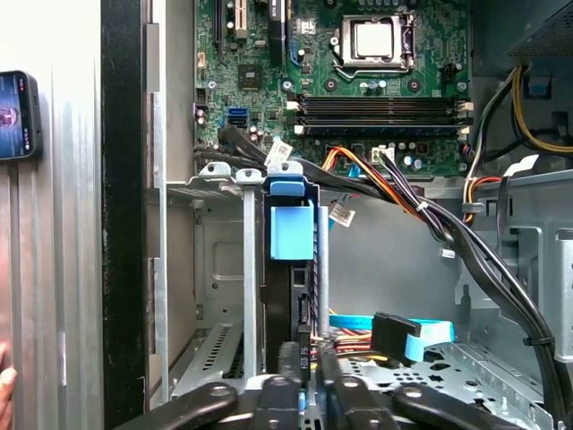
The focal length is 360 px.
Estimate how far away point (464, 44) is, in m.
0.317
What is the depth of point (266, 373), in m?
0.177
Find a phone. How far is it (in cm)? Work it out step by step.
Position in the image: (21, 125)
Edge pixels: (21, 72), (21, 159)
Size in the image = 159 - 72 = 87 px
Physical size: about 7.8 cm
Depth = focal length * physical size / size in the image = 360 * 7.8 / 87 = 32.3 cm
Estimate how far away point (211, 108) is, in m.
0.311
